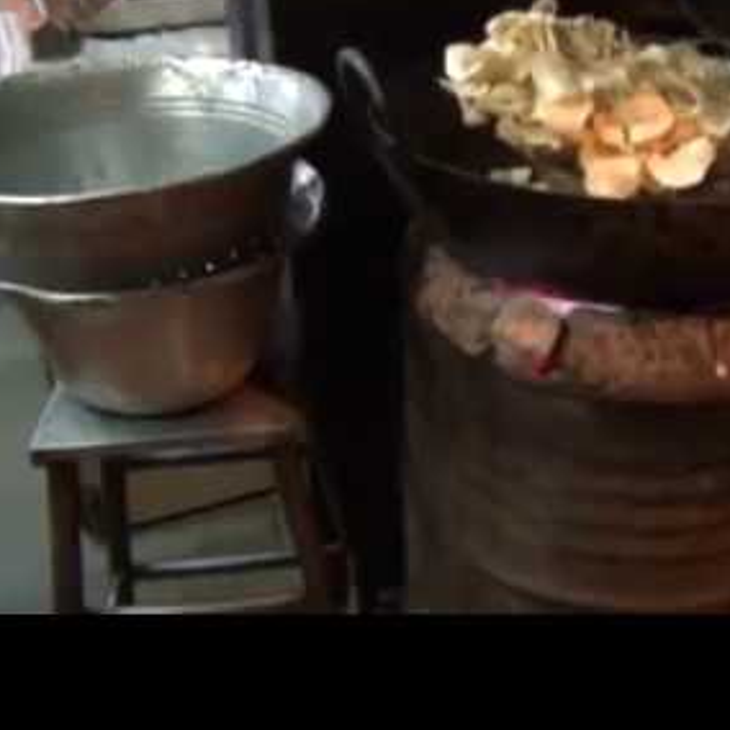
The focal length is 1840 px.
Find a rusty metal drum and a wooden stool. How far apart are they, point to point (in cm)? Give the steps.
Rusty metal drum: pixel (623, 448), depth ≈ 222.8 cm
Wooden stool: pixel (178, 451), depth ≈ 233.2 cm
Offset in the image plane ≈ 55.9 cm
Depth offset = 233.2 − 222.8 = 10.4 cm
Straight-line distance = √(offset in the image plane² + depth offset²) = √(55.9² + 10.4²) = 56.9 cm
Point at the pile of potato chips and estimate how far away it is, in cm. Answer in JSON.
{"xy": [610, 101], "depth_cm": 221.6}
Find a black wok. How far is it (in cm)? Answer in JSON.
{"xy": [628, 227], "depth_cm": 211.5}
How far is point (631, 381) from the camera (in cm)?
216.2
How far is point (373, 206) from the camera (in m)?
2.616
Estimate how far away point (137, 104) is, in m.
2.388
